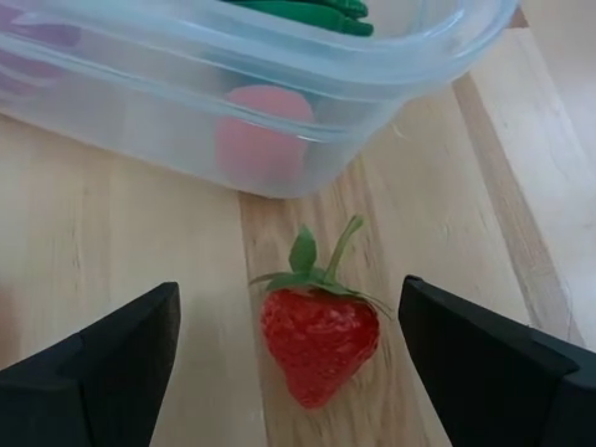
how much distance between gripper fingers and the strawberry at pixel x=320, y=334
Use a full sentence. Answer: The distance separating the strawberry at pixel x=320, y=334 from the fingertips is 1.4 cm.
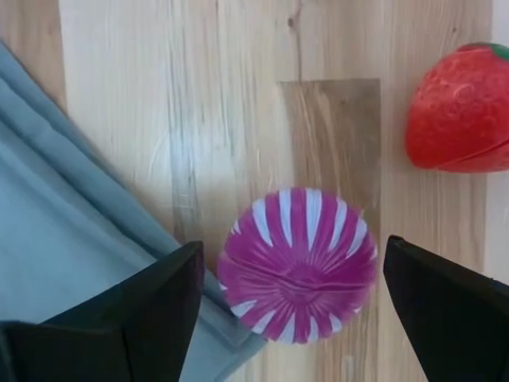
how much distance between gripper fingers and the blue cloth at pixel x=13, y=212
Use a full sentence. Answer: The distance separating the blue cloth at pixel x=13, y=212 from the fingertips is 10.7 cm.
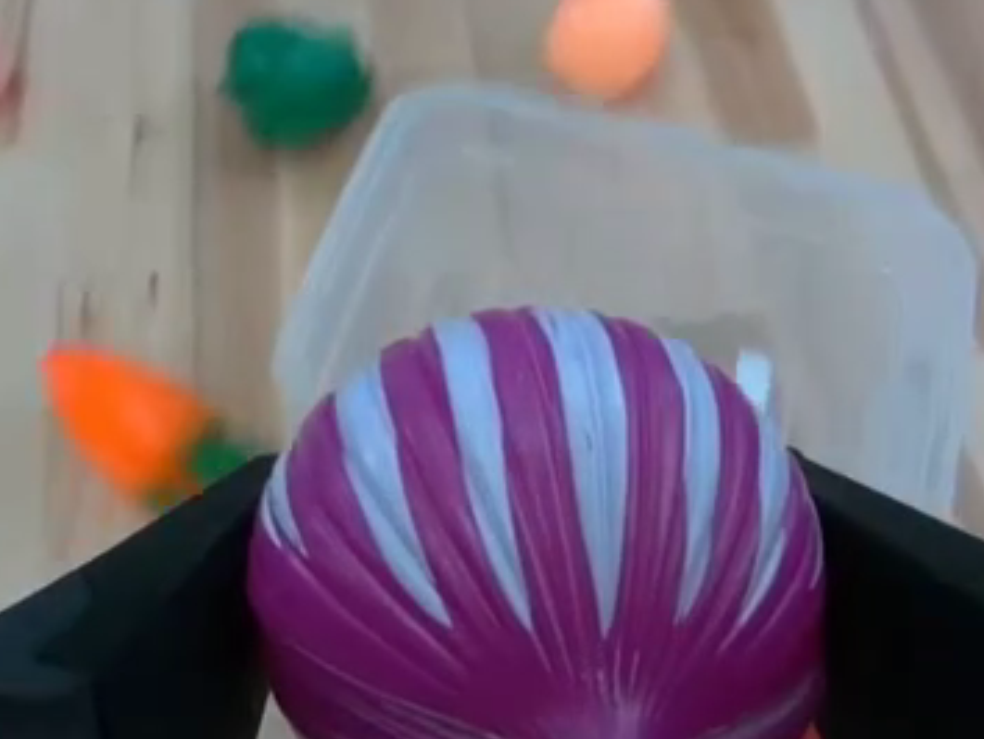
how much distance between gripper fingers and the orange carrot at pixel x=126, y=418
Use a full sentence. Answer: The distance separating the orange carrot at pixel x=126, y=418 from the fingertips is 21.0 cm.
